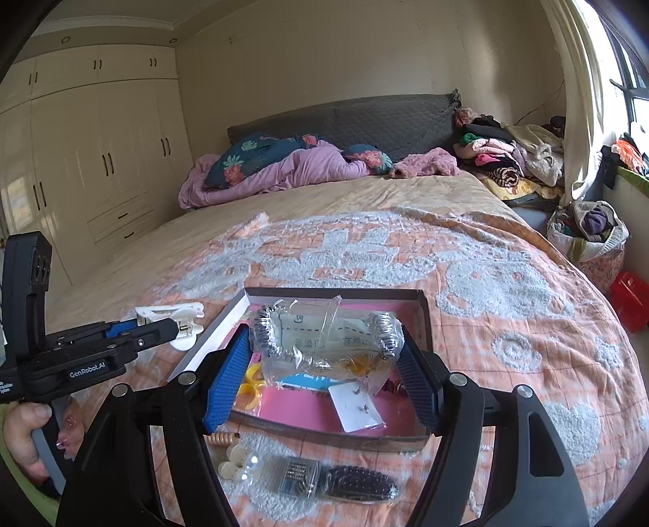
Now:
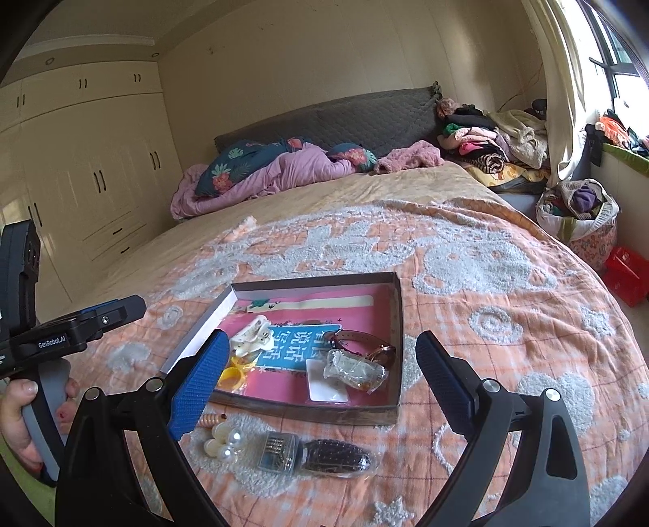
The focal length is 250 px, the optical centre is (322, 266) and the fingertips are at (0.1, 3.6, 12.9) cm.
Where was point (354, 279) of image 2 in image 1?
[378, 294]
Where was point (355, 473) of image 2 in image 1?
[380, 501]
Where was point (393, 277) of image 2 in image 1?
[419, 295]
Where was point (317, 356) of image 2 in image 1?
[340, 376]
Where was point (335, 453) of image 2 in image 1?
[361, 481]
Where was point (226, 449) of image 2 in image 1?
[243, 473]
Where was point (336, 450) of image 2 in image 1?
[362, 477]
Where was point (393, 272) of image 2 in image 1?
[419, 290]
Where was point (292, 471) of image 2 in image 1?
[313, 496]
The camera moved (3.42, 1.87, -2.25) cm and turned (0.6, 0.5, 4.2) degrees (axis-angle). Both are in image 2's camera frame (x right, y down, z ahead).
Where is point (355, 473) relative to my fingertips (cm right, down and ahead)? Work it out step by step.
Same point in image 1: (380, 501)
Lens distortion: too large to triangulate
Depth by eye ≈ 15.0 cm
Right of the camera ≈ 2.7 cm
Down from the camera ≈ 16.9 cm
Offset = (right, down, depth) − fingertips = (2.7, 16.9, 15.0) − (0.1, 3.6, 12.9) = (2.6, 13.3, 2.1) cm
Would closing now pinch that exact spot? no
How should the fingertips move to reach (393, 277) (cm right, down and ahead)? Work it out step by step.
Same point in image 1: (419, 295)
Lens distortion: too large to triangulate
Depth by eye ≈ 36.9 cm
Right of the camera ≈ 10.8 cm
Down from the camera ≈ 1.7 cm
Offset = (right, down, depth) − fingertips = (10.8, 1.7, 36.9) − (0.1, 3.6, 12.9) = (10.7, -1.9, 24.0) cm
Would closing now pinch that exact spot? no
